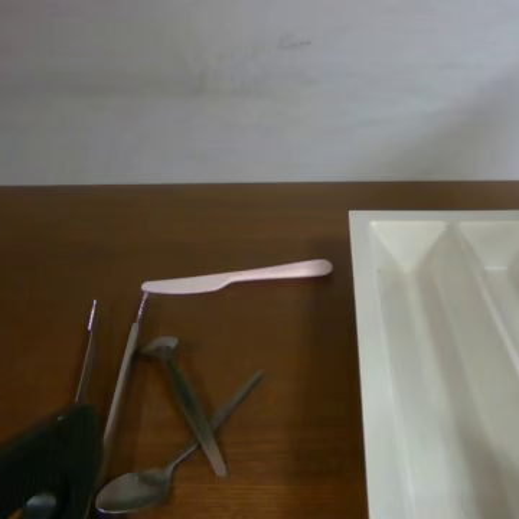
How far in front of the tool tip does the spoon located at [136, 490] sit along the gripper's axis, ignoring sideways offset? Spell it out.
One hundred five millimetres.
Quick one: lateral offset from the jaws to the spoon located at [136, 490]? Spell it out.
Left one hundred five millimetres.
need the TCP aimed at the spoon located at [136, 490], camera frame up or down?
Down.
